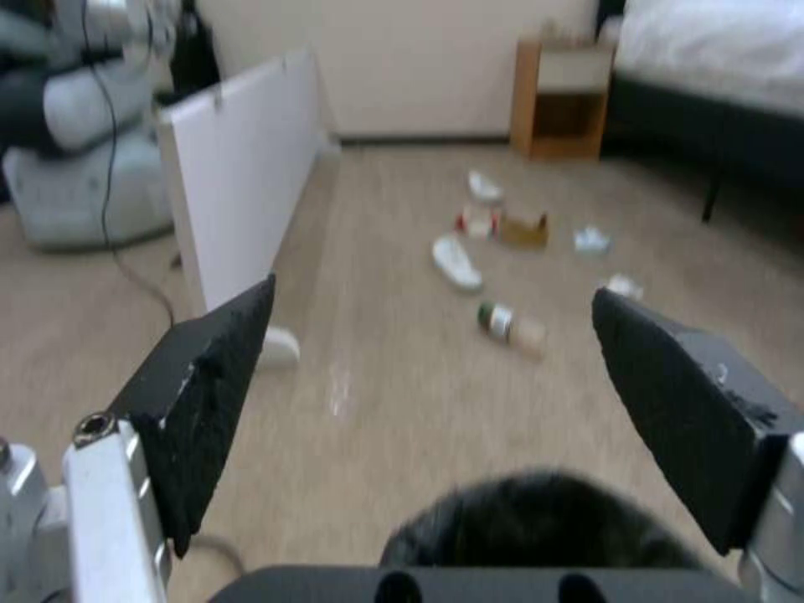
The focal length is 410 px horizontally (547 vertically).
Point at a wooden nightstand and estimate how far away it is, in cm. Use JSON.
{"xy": [562, 78], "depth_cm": 203.4}
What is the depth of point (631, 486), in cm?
68.3
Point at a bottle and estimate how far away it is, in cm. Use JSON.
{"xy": [526, 333], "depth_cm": 94.8}
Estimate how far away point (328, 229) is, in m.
1.481
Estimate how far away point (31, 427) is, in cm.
77.4
